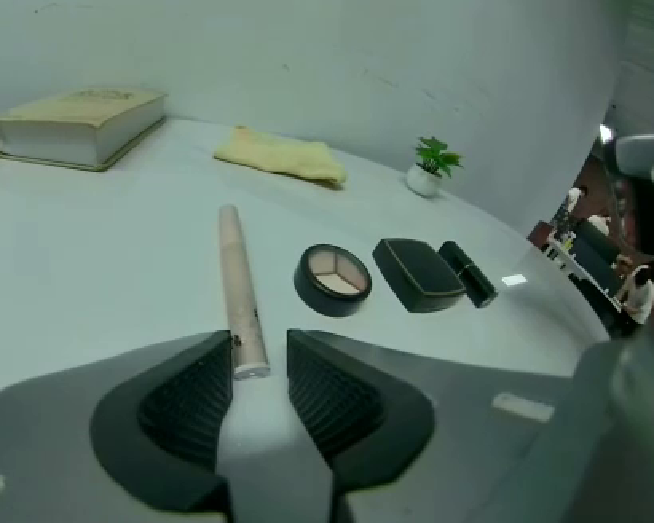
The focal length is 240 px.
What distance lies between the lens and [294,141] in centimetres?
39.2

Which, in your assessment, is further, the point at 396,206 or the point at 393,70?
the point at 393,70

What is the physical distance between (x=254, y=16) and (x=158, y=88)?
0.20 m

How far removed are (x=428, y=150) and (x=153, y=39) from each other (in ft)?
1.61

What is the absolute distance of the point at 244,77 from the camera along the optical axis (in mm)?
314

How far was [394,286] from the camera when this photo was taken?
0.637 feet

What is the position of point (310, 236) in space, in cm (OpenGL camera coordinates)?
(-1.4, 2.1, -20.6)

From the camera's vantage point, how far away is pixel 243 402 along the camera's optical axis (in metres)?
0.10

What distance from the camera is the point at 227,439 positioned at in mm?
83

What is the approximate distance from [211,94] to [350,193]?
0.954 ft

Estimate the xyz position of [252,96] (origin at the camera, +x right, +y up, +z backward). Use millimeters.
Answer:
(-118, 288, -343)

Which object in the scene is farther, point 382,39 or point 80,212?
point 382,39

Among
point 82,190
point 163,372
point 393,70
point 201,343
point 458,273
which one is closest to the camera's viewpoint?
point 163,372

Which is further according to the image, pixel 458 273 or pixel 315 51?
pixel 315 51

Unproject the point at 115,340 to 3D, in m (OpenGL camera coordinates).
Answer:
(-0.093, -0.042, -0.083)

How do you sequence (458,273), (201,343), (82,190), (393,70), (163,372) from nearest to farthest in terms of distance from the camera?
(163,372) → (201,343) → (82,190) → (458,273) → (393,70)

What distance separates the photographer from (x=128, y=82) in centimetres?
23.1

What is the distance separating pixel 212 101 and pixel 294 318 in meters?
0.39

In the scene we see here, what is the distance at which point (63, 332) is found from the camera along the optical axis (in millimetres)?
70

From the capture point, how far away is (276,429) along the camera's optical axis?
3.73 inches

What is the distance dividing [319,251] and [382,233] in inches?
4.61

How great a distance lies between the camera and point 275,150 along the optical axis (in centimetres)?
29.6

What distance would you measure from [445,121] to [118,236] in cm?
71.1
